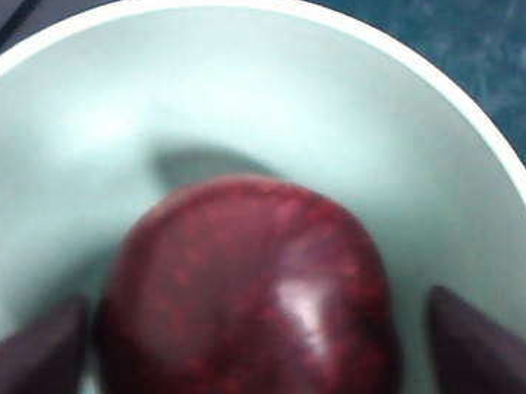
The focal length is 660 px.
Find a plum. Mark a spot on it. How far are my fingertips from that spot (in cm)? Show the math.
Where the fingertips would meet: pixel (265, 308), depth ≈ 12.3 cm
Plum: pixel (246, 337), depth ≈ 10.3 cm
Ahead = object depth − fingertip depth = 10.3 − 12.3 = -2.0 cm
Right of the fingertips ≈ -0.3 cm
Down from the fingertips ≈ 0.0 cm
Distance = √(ahead² + right² + down²) = √((-2.0)² + (-0.3)² + 0.0²) = 2.0 cm
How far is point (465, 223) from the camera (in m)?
0.132
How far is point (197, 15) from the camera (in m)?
0.127
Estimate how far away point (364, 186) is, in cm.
15.0
